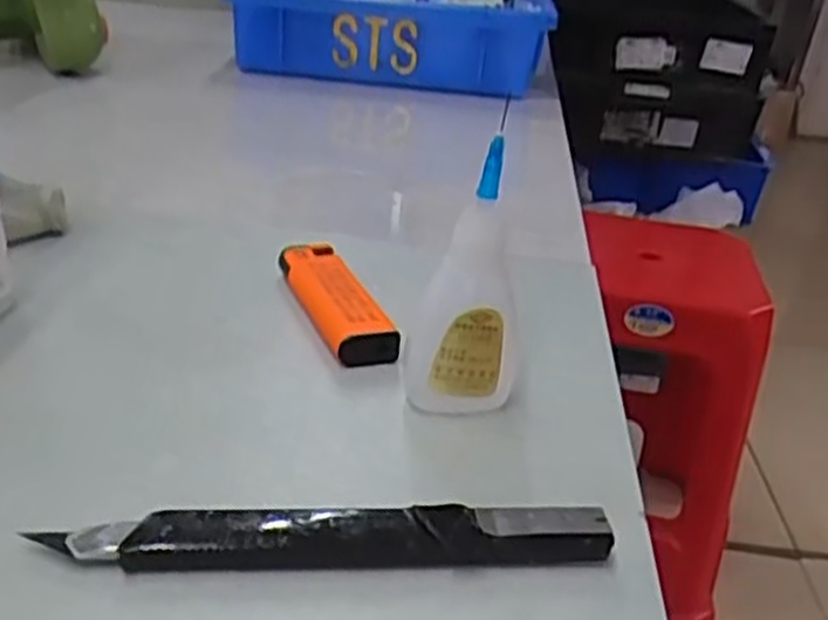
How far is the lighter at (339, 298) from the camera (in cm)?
33.4
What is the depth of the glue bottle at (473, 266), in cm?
26.9
